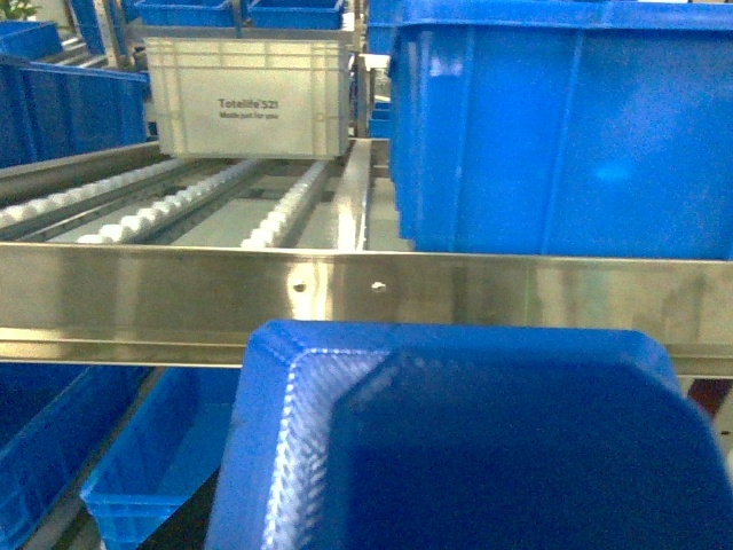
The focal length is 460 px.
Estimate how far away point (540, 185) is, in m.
0.311
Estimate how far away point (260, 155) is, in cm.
94.5
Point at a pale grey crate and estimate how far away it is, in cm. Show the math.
Location: (252, 97)
Edge pixels: (152, 96), (347, 100)
Span in pixels = √((347 − 152)² + (100 − 96)²) = 195 px
Actual span ≈ 37.6 cm
Depth = focal length × actual span ÷ span in pixels = 460 × 37.6 ÷ 195 = 88.7 cm
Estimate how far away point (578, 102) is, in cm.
28.9
